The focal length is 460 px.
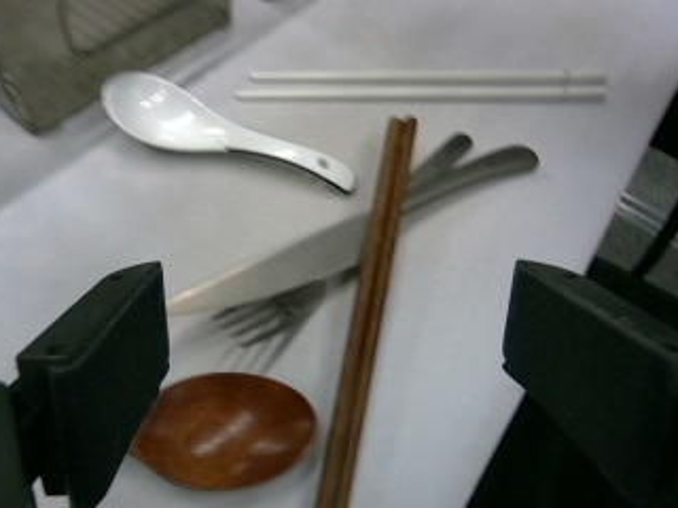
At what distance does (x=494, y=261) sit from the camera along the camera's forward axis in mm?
239

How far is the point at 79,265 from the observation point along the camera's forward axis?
0.197 m

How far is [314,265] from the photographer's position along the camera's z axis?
0.661ft

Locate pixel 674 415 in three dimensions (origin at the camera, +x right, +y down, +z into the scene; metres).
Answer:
(0.045, 0.022, 0.066)

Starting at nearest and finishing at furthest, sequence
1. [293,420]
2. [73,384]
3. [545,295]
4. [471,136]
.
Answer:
1. [73,384]
2. [545,295]
3. [293,420]
4. [471,136]

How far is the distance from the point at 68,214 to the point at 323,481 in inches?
6.48

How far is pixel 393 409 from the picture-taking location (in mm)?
192

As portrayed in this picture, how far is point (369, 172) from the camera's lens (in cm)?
25.5

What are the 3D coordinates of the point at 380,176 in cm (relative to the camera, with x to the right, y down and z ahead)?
(2.0, -3.8, 23.0)

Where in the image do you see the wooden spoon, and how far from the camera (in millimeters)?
[223, 430], 159 millimeters

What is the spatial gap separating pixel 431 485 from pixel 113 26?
0.256m

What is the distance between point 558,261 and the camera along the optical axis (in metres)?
0.247

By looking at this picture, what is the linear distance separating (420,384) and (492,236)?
92mm

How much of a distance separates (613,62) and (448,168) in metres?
0.189

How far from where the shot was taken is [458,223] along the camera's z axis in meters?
0.248

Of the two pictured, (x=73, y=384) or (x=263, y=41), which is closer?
(x=73, y=384)

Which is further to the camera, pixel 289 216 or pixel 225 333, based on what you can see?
pixel 289 216

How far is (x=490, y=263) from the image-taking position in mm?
238
